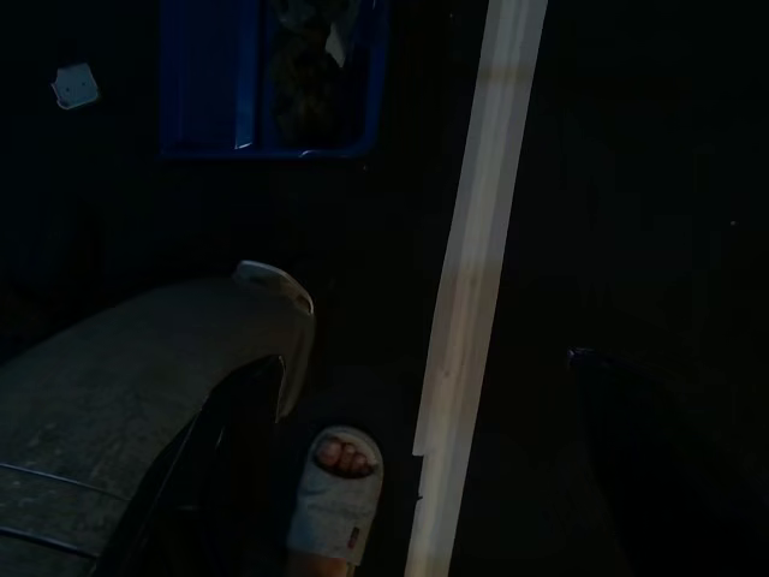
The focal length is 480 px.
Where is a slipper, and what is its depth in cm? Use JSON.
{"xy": [334, 511], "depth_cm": 57.5}
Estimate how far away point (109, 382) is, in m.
0.112
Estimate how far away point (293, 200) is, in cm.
55.5
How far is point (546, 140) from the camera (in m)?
0.574
